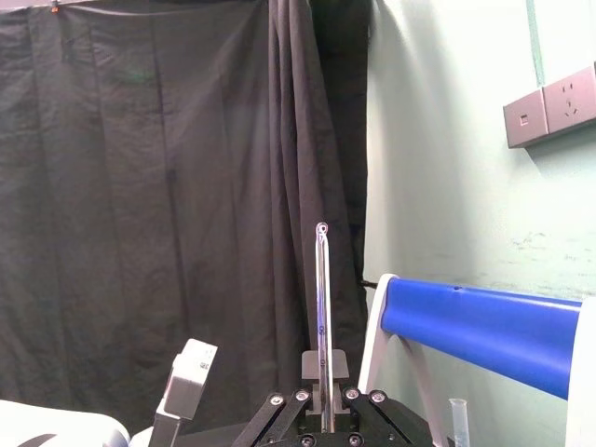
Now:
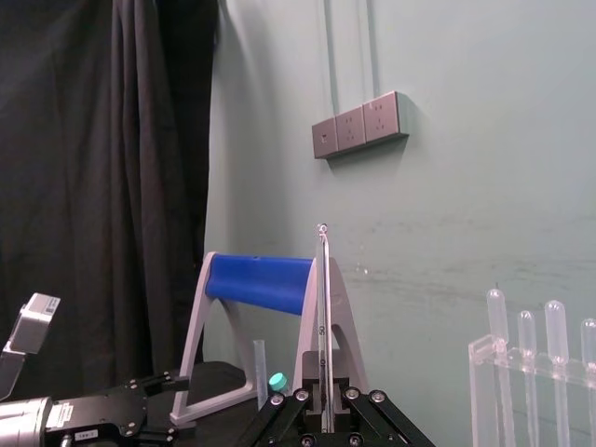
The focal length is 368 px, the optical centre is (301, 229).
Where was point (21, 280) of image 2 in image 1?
[199, 289]
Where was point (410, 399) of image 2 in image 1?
out of view
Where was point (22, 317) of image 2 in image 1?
[173, 376]
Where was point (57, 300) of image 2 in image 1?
[213, 350]
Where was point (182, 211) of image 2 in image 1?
[342, 222]
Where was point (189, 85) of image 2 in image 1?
[344, 86]
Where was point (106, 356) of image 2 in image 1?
[269, 370]
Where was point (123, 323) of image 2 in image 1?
[285, 340]
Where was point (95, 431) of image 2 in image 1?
out of view
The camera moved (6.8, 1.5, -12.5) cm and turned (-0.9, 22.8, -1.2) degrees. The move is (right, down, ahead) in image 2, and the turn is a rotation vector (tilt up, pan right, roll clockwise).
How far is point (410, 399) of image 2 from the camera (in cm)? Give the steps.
In image 1: out of view, so can't triangulate
Estimated depth ≈ 78.6 cm
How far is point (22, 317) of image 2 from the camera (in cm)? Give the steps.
In image 1: (173, 376)
Lens distortion: small
With the camera's turn undone = (173, 376) rotated by (0.9, -22.8, 1.2) degrees = (-33, 403)
Parallax in y = 403 − 317 = 86 px
Pixels from centre = 403 − 229 = 174 px
Depth = (focal length × move down − pixels from centre × move ahead) / parallax = (368 × 1.5 − 174 × (-12.5)) / 86 = (552 − (-2175)) / 86 = 2727 / 86 = 31.7 cm
